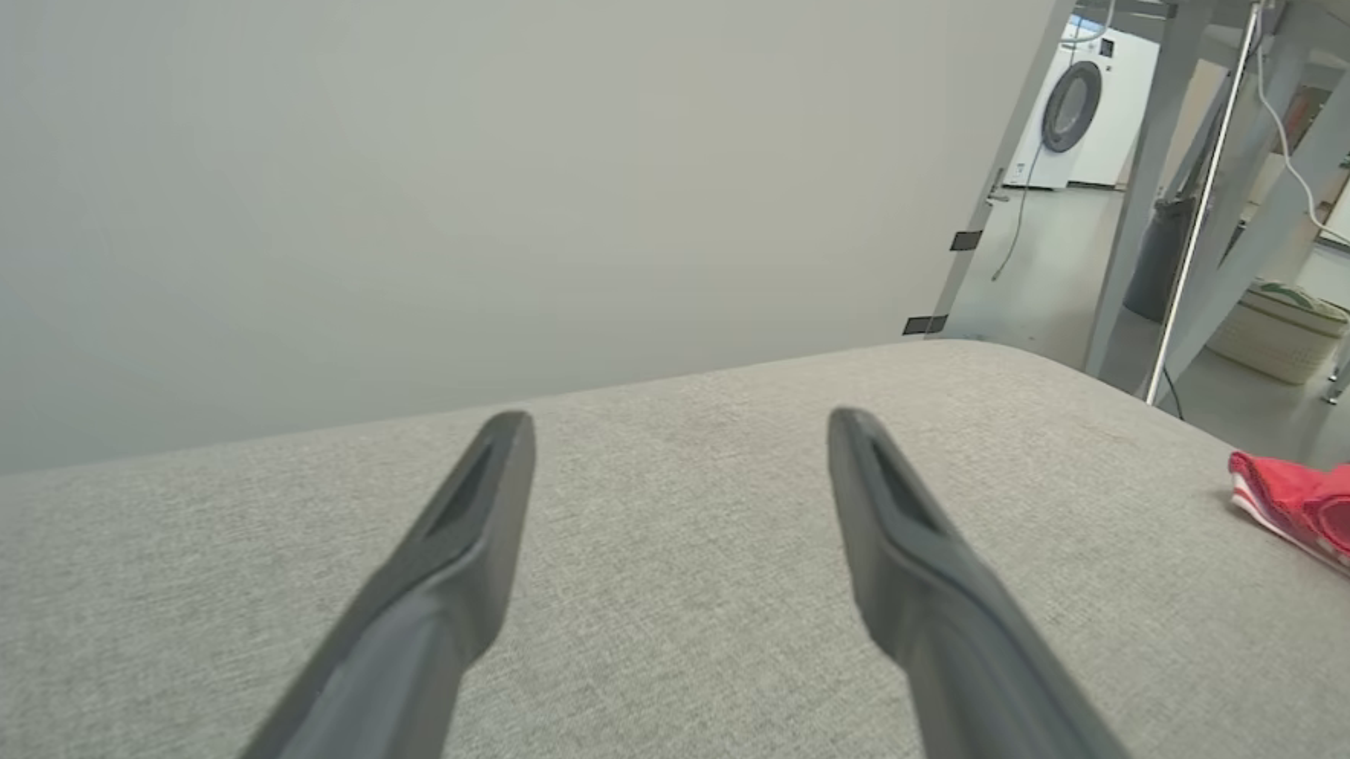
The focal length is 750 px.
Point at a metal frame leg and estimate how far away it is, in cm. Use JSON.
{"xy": [1193, 12], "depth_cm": 102.5}
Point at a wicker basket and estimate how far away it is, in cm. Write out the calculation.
Pixel: (1282, 333)
Endpoints: (1263, 373), (1297, 291)
Apparent size = √((1297 - 1263)² + (373 - 291)²) = 89 px
True size ≈ 23.4 cm
Distance = focal length × true size / apparent size = 750 × 23.4 / 89 = 197.2 cm
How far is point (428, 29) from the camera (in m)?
0.42
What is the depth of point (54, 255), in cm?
38.6
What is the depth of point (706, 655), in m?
0.21
